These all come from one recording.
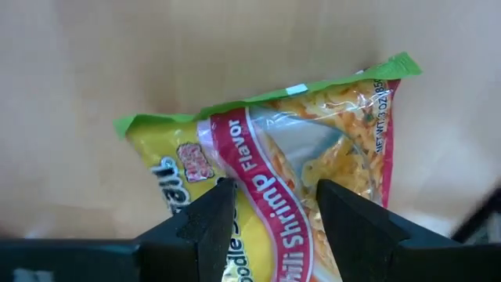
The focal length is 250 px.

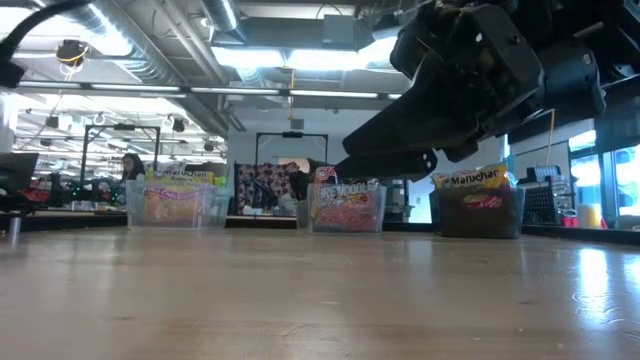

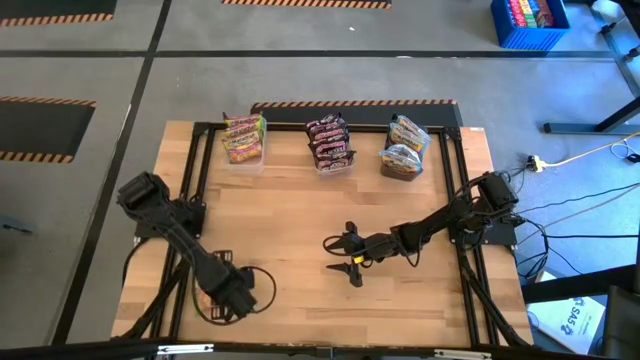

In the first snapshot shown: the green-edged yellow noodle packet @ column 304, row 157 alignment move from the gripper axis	1.1 centimetres to the right and 1.6 centimetres up
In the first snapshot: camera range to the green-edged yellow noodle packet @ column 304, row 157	10.1 centimetres
